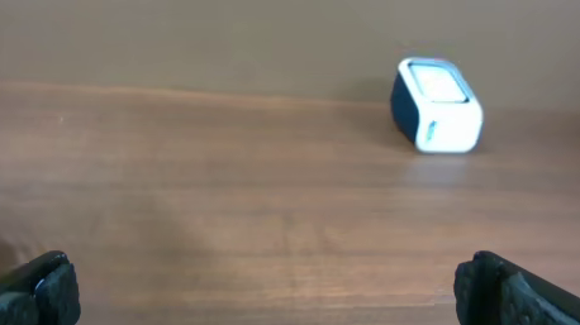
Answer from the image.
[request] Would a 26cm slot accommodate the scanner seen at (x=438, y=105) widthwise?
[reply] yes
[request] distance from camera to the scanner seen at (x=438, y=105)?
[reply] about 52.1cm
